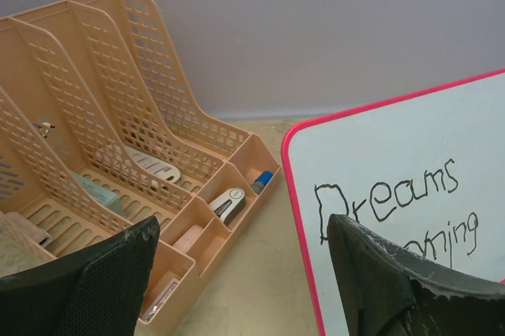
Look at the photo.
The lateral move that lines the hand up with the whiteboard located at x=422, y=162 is 18.4 cm right.
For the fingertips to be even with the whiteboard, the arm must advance 15.0 cm.
